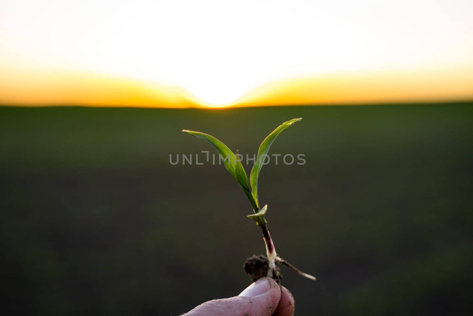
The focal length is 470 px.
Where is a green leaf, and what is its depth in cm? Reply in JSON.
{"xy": [263, 158], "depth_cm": 22.0}
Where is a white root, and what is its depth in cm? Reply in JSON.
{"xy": [294, 268], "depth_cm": 22.9}
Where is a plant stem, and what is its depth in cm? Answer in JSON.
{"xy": [269, 250], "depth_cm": 22.1}
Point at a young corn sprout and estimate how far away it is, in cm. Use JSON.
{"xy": [253, 199], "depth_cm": 22.0}
